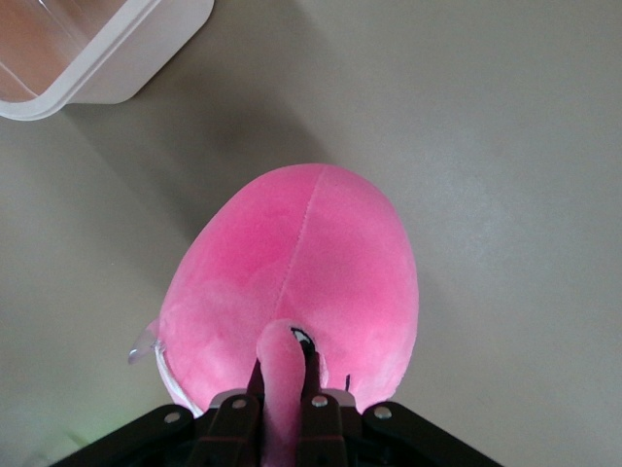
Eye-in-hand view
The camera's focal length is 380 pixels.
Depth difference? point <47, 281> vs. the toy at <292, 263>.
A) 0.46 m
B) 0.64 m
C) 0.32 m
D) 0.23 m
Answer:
C) 0.32 m
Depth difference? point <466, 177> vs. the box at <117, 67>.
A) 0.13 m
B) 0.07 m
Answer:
B) 0.07 m
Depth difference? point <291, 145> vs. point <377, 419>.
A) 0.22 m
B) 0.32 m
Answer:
B) 0.32 m
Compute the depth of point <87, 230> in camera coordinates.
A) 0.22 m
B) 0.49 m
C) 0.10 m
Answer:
B) 0.49 m
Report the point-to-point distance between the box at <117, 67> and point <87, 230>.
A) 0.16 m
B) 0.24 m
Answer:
B) 0.24 m
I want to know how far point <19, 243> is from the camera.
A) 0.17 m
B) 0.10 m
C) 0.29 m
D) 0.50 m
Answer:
D) 0.50 m
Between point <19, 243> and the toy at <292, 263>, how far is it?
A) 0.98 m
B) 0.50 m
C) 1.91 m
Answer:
B) 0.50 m
